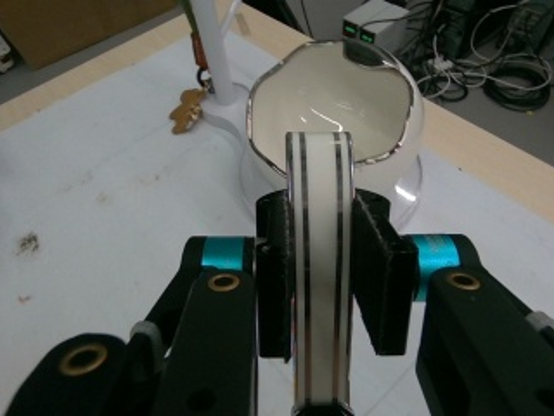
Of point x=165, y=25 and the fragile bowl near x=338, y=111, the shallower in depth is the fragile bowl near x=338, y=111.
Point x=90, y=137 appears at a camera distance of 415 millimeters.
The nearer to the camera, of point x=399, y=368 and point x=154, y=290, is point x=399, y=368.
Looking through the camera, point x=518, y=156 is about 374 millimeters away.
